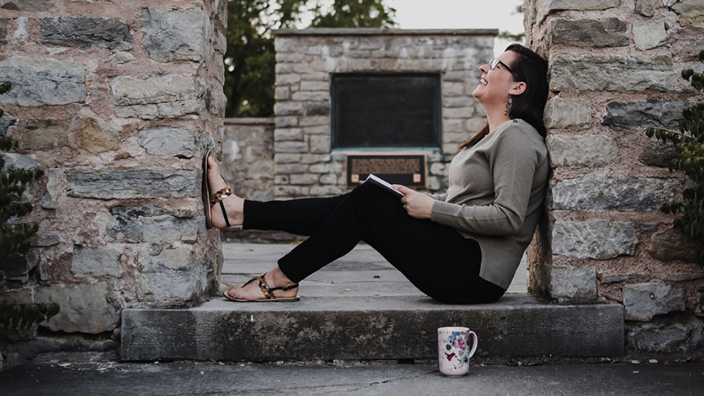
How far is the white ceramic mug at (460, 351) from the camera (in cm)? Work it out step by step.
Opposite edges: (457, 326), (457, 376)
Real span ≈ 17.0 cm
Apparent span = 376 − 326 = 50 px
Focal length ≈ 790 px
Depth = focal length × real span / apparent span = 790 × 17.0 / 50 = 268.6 cm
